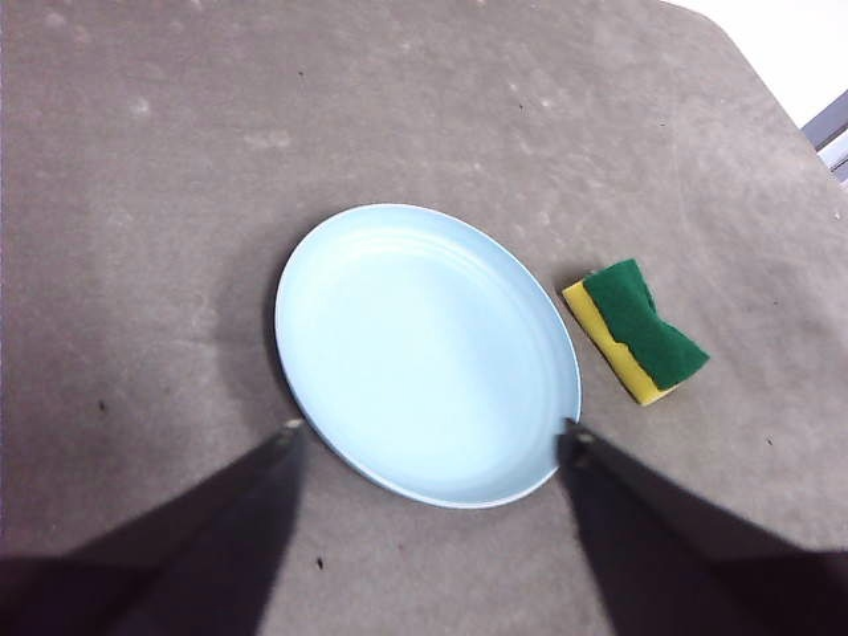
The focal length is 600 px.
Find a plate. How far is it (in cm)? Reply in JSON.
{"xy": [425, 353], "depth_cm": 37.7}
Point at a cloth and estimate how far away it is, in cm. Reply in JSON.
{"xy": [637, 330], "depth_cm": 44.5}
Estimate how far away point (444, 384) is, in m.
0.372
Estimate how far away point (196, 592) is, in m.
0.085
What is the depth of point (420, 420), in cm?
35.0
